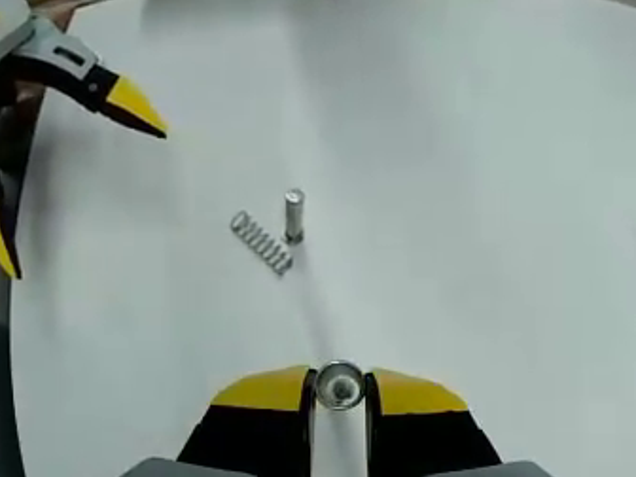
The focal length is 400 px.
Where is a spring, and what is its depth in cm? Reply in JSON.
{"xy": [247, 228], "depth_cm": 28.3}
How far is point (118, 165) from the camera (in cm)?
30.1
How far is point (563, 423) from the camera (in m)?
0.227
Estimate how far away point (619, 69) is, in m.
0.471
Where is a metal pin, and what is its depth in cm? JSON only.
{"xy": [292, 235], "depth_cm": 27.7}
